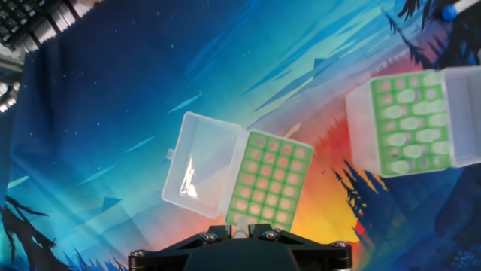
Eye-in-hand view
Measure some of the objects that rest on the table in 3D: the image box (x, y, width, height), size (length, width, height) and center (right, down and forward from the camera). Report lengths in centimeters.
- clear plastic box: [162, 112, 151, 118], [18.1, 15.4, 13.5], [-1.3, 6.2, 50.0] cm

